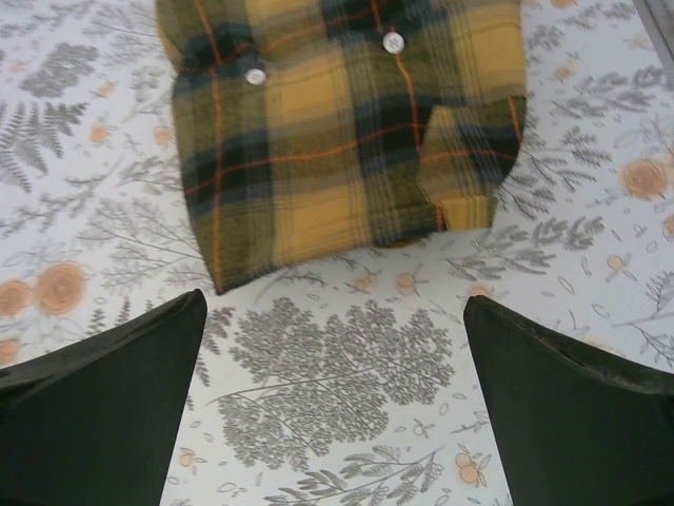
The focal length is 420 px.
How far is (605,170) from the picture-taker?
284mm

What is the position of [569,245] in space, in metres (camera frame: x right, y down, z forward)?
(0.152, -0.004, 0.273)

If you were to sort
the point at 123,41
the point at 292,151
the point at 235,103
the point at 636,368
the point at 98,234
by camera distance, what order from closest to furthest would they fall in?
1. the point at 636,368
2. the point at 292,151
3. the point at 235,103
4. the point at 98,234
5. the point at 123,41

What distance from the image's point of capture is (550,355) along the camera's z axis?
0.299 feet

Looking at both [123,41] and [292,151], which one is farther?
[123,41]

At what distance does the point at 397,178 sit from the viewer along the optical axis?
0.240 meters

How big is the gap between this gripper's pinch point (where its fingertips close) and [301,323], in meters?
0.134

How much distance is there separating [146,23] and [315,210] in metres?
0.268

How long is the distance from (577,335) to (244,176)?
0.231 meters

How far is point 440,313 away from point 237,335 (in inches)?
5.38

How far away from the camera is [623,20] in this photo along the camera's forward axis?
0.317m

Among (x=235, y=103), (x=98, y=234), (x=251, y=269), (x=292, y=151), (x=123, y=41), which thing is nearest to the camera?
(x=251, y=269)

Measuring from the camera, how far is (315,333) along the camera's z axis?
10.84 inches

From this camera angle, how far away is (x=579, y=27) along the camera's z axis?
320 millimetres

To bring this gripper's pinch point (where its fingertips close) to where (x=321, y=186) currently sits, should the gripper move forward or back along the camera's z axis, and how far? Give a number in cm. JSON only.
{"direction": "forward", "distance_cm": 11.2}

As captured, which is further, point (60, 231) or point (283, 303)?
point (60, 231)

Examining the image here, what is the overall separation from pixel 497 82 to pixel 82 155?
0.323 metres

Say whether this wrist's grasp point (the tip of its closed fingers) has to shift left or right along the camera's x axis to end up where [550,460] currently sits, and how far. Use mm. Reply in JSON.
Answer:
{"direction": "right", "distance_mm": 48}

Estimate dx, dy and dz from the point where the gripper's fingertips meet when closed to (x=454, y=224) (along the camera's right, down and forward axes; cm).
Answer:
(6.4, -3.4, 7.5)

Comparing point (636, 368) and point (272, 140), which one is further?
point (272, 140)

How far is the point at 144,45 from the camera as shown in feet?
1.195

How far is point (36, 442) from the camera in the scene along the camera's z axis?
68 millimetres

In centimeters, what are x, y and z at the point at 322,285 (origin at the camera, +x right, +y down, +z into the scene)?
(-1.1, 2.3, 28.4)

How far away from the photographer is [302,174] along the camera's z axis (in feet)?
0.862

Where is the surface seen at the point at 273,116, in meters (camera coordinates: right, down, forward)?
(-0.044, -0.089, 0.274)

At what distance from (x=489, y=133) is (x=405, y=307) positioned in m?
0.121

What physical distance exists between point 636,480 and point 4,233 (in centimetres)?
41.1
